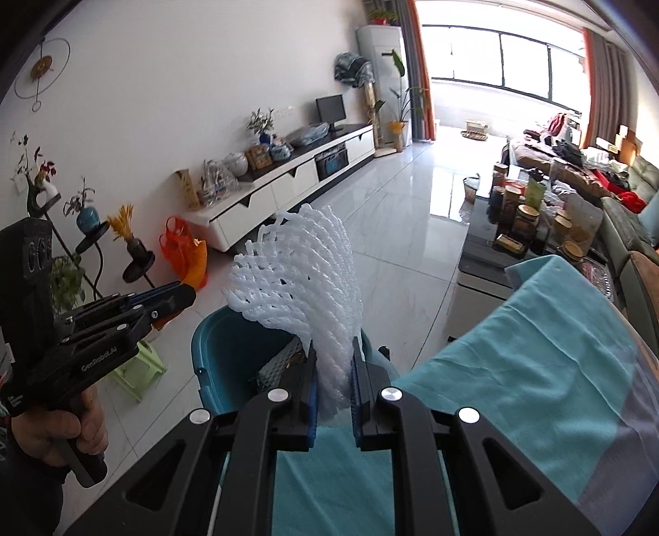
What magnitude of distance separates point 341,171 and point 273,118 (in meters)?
0.789

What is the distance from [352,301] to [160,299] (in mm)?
140

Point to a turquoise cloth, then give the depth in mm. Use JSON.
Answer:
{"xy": [515, 351], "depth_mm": 174}

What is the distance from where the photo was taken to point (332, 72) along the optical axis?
2010 mm

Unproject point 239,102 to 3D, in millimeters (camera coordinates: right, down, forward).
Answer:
(-677, -1356, 1416)

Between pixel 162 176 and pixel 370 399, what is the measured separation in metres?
1.715

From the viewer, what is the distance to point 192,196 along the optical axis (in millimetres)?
1361

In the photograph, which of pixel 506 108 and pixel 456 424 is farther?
pixel 506 108

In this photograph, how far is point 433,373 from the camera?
0.593 feet

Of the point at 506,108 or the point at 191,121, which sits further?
the point at 506,108

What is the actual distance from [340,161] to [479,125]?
3113 mm

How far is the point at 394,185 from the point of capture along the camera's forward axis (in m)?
2.043

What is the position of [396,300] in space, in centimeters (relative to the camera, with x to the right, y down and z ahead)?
(30.8, 7.0, 116.1)

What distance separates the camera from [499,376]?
0.538 feet

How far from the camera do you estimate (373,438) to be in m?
0.064

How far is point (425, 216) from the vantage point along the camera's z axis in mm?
1642

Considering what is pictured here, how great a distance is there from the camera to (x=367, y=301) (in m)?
1.187

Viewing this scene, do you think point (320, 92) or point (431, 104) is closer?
point (320, 92)

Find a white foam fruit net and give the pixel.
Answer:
(301, 272)
